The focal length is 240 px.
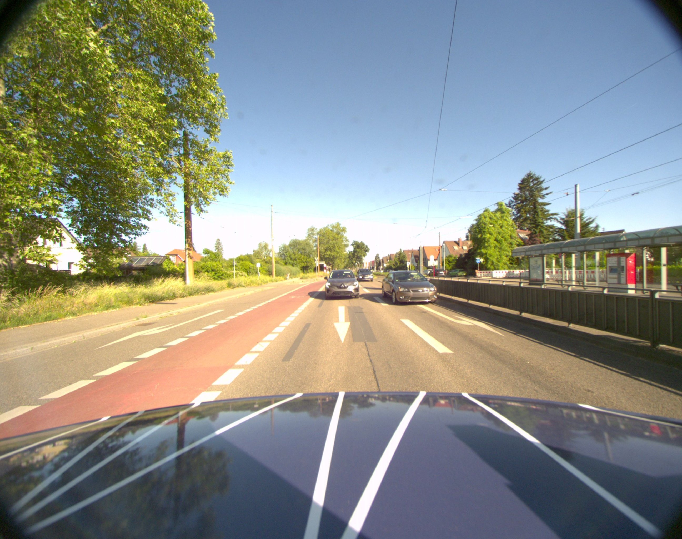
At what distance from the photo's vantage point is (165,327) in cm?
773

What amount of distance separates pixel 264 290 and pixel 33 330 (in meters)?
13.7

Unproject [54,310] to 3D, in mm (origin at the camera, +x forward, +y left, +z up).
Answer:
(8020, 9650, -1285)

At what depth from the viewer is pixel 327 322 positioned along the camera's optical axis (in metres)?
7.76

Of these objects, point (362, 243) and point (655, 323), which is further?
point (362, 243)

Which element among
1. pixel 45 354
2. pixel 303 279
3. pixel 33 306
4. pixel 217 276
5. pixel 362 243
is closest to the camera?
pixel 45 354

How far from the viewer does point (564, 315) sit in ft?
17.9

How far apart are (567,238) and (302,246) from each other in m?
56.0

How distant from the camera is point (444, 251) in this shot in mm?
72609

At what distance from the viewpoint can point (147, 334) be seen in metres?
6.83

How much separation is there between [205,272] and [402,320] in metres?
25.0

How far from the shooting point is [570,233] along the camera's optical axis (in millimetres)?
45636

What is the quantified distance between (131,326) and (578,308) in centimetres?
1193

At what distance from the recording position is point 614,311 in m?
4.38

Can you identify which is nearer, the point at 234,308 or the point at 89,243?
the point at 234,308

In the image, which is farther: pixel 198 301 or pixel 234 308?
pixel 198 301

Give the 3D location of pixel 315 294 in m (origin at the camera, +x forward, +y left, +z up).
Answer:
(16.75, 1.89, -1.52)

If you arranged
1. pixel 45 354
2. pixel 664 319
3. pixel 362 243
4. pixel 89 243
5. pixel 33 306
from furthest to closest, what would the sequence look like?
pixel 362 243, pixel 89 243, pixel 33 306, pixel 45 354, pixel 664 319

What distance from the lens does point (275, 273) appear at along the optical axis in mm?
33040

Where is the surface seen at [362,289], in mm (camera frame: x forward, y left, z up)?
(19910, -1656, -1399)

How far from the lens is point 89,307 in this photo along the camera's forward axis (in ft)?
28.7

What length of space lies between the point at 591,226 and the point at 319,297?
5892 cm

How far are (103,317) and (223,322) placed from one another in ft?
15.1
